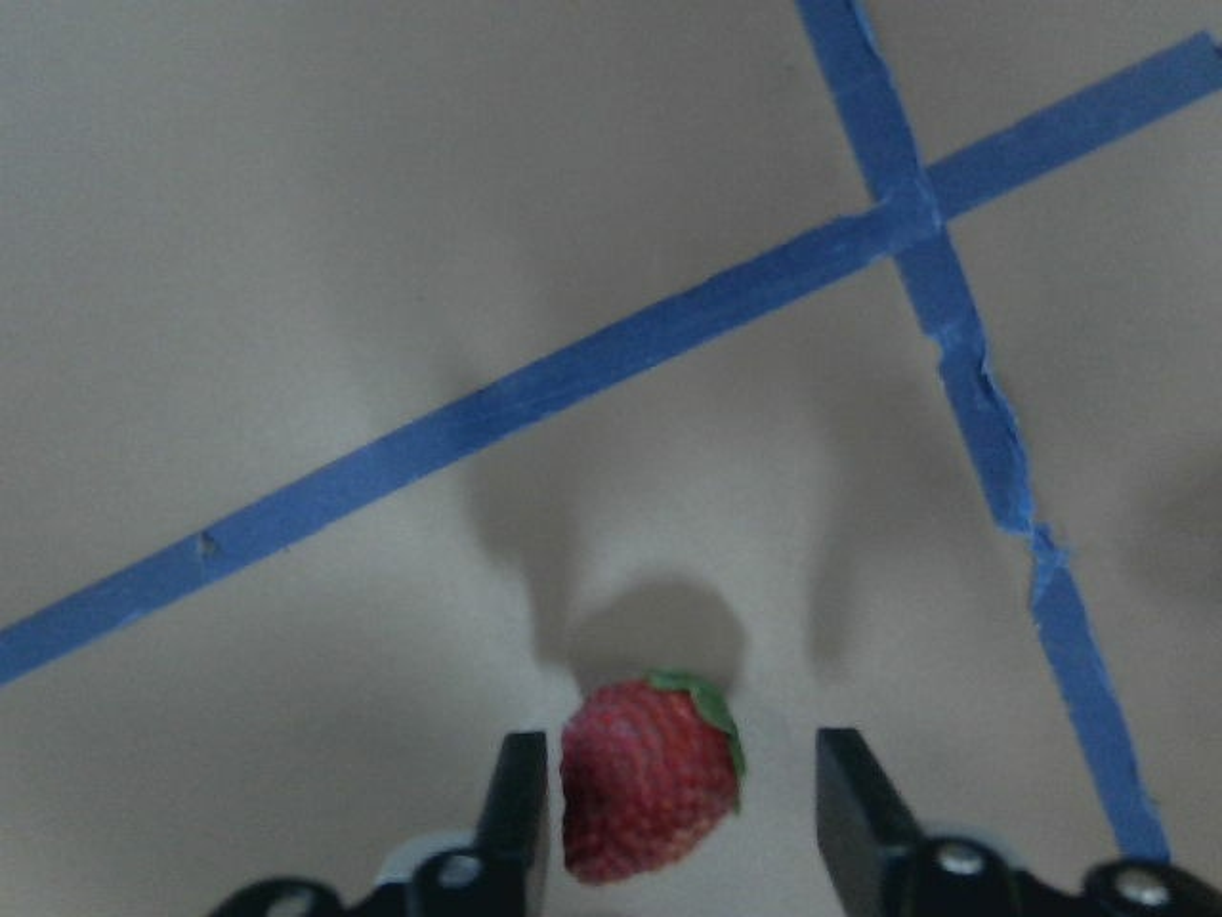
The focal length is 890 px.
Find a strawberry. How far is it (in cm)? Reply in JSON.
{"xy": [652, 765], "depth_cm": 15.4}
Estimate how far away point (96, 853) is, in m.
0.181
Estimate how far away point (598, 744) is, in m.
0.158
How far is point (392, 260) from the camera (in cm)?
14.9
